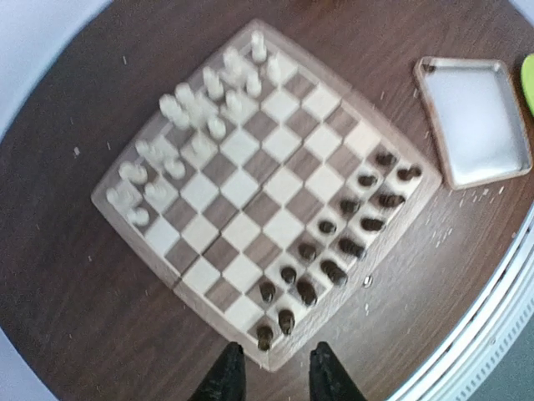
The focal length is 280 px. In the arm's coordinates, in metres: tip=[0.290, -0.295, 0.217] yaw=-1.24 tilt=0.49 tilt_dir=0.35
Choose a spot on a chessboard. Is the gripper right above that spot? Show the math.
Chessboard: at (264, 192)
Spot straight below the gripper: (280, 274)
Gap right in the picture: about -0.016 m
Gap up in the picture: about 0.080 m
Picture right, in the arm's axes = (cos(yaw), sin(yaw)) = (cos(-1.24), sin(-1.24)) = (0.325, -0.946)
Picture up, in the arm's axes = (-sin(yaw), cos(yaw)) = (0.946, 0.325)
Move = gap right * picture right + gap up * picture up = -0.016 * (0.325, -0.946) + 0.080 * (0.946, 0.325) = (0.070, 0.041) m
New position = tip + move = (0.290, -0.295) + (0.070, 0.041) = (0.360, -0.254) m
Distance to move = sqrt(0.070^2 + 0.041^2) = 0.081 m
Lined up (within 0.02 m)? 0.081 >= 0.02, so no
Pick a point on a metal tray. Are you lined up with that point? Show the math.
Metal tray: at (470, 99)
Spot straight below the gripper: (280, 274)
Gap right in the picture: about 0.260 m
Gap up in the picture: about 0.216 m
Picture right, in the arm's axes = (cos(yaw), sin(yaw)) = (cos(-1.24), sin(-1.24)) = (0.325, -0.946)
Picture up, in the arm's axes = (-sin(yaw), cos(yaw)) = (0.946, 0.325)
Move = gap right * picture right + gap up * picture up = 0.260 * (0.325, -0.946) + 0.216 * (0.946, 0.325) = (0.289, -0.176) m
New position = tip + move = (0.290, -0.295) + (0.289, -0.176) = (0.579, -0.471) m
Distance to move = sqrt(0.289^2 + (-0.176)^2) = 0.338 m
Lined up (within 0.02 m)? 0.338 >= 0.02, so no
